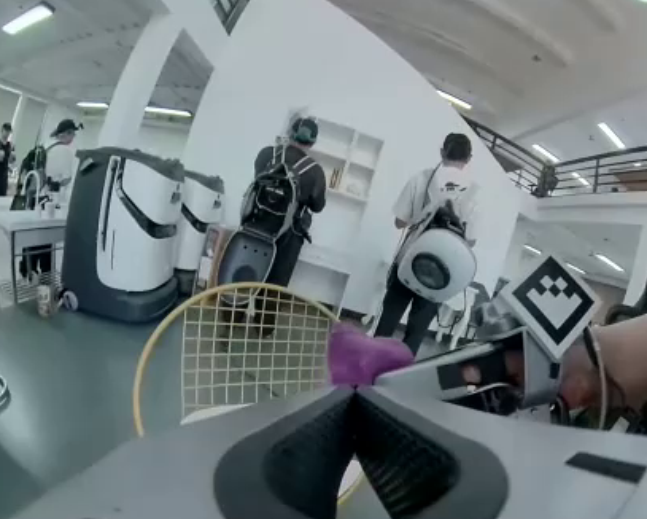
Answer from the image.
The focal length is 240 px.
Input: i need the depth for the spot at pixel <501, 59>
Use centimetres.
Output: 365 centimetres
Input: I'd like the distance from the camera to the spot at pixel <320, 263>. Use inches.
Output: 82 inches
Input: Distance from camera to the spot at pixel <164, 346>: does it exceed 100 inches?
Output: no
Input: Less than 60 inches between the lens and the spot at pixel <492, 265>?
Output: no
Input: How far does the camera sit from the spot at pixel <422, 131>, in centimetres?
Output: 235 centimetres
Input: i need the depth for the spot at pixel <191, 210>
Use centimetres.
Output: 195 centimetres
